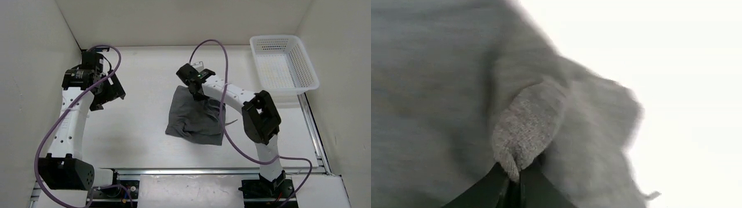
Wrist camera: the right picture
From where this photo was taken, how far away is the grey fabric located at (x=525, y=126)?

13.0cm

